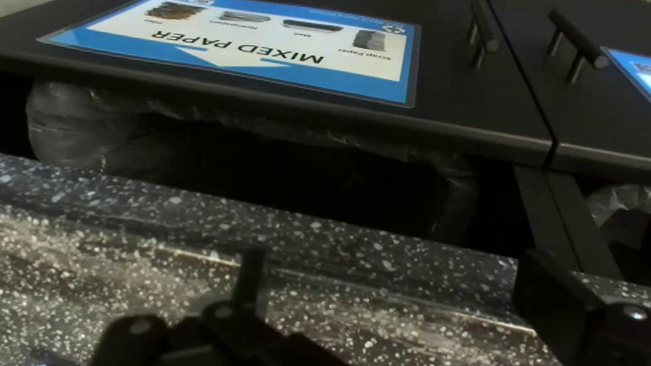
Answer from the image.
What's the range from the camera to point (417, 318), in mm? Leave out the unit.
160
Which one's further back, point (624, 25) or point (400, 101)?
point (624, 25)
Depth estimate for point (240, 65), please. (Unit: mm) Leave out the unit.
357
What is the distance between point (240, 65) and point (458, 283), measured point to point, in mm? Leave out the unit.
254
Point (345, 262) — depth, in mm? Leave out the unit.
169
